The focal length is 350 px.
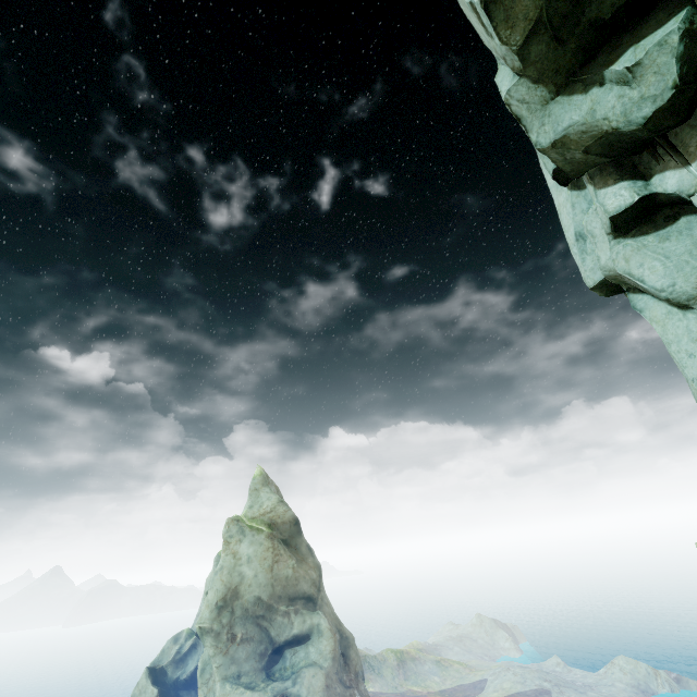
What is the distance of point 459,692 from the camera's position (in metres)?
52.5

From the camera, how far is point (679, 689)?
164ft

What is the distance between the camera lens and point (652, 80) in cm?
470

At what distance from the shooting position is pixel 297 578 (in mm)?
38438

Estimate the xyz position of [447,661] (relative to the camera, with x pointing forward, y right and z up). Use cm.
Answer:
(6122, 1731, -5500)

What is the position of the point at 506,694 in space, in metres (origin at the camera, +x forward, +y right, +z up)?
(47.34, 21.53, -46.97)

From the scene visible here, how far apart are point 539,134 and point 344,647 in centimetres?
4653

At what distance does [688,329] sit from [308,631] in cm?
4262

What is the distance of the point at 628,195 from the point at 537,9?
316 centimetres

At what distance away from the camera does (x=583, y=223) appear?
7148 millimetres

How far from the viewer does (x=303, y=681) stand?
31109 millimetres

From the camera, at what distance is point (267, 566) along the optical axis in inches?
1505

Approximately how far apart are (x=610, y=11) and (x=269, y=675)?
46959mm

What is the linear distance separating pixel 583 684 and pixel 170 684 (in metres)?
58.5

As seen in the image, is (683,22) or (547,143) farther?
(547,143)

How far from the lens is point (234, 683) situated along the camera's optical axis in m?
31.5

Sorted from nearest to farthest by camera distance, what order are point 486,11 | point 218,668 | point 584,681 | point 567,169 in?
point 486,11, point 567,169, point 218,668, point 584,681

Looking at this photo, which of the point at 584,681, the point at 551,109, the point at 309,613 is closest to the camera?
the point at 551,109

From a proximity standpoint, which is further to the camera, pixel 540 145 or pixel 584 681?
pixel 584 681

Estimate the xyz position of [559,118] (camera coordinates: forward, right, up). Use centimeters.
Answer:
(589, 356, 390)

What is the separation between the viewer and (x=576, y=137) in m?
5.86

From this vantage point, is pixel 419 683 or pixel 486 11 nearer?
pixel 486 11

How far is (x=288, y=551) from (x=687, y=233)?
1755 inches
